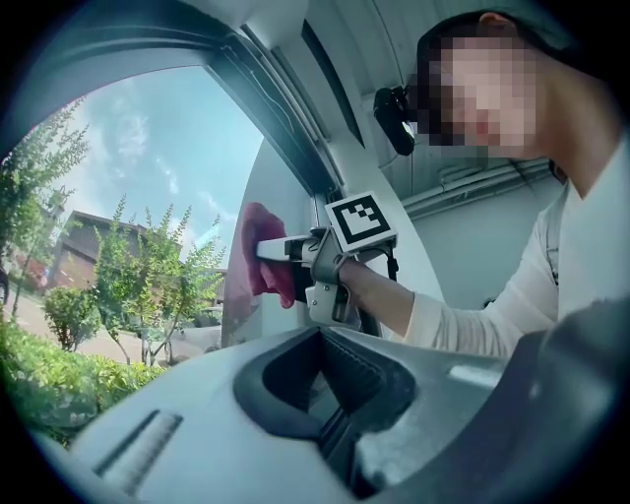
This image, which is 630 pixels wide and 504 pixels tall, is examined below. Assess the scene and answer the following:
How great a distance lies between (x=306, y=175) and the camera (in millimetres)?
605

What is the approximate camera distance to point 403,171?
168.7 cm

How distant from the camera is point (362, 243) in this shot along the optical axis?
149 mm

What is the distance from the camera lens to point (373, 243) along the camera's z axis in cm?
15.1

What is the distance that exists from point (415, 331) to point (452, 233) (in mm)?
2370

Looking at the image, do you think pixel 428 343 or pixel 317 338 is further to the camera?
pixel 428 343

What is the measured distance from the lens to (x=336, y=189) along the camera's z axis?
2.219ft

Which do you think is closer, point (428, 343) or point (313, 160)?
point (428, 343)

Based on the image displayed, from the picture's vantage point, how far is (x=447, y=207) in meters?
1.745

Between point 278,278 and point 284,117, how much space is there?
19.75 inches

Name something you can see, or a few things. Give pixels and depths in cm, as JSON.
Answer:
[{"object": "cloth", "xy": [253, 229], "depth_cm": 22.1}]

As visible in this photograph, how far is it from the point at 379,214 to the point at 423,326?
0.153 m

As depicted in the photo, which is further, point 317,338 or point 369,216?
point 369,216

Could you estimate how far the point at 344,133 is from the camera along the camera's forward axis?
96.1 cm

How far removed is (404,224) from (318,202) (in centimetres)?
37.1

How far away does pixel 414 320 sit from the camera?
0.521 ft

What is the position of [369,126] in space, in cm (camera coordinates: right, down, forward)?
(47.2, -111.6, 103.8)

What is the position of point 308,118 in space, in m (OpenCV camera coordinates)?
(-0.027, -0.479, 0.424)
